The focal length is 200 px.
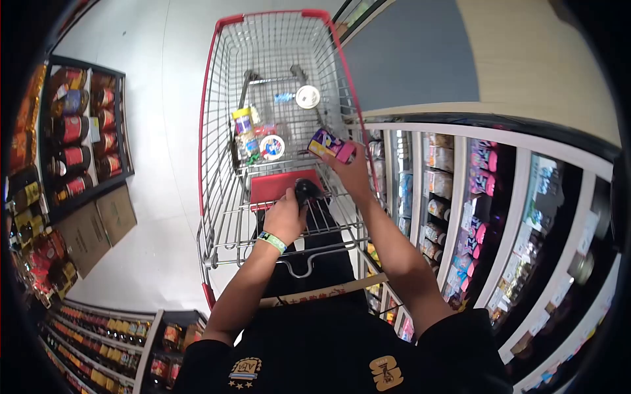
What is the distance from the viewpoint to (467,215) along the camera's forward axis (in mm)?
537

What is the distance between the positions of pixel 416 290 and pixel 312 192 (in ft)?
1.04

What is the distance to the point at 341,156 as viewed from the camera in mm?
447

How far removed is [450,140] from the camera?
1.912 ft

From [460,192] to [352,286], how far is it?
0.44 meters

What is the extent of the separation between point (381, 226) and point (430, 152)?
0.47 m

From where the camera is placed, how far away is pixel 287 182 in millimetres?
645

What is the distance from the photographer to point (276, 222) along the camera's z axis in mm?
406

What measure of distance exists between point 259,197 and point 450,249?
674 millimetres

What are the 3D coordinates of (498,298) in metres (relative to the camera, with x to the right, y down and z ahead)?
(0.581, 0.317, 0.406)

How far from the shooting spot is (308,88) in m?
0.72

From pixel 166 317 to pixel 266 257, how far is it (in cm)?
200.4

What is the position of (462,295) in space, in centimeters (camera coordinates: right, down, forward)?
(59.1, 39.2, 61.9)

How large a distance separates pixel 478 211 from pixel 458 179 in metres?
0.17

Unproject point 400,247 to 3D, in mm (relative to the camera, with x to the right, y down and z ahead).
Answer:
(154, 89, 361)

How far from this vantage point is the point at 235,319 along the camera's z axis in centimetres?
31.2

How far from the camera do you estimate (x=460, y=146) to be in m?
0.49

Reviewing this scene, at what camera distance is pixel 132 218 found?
1.04 m
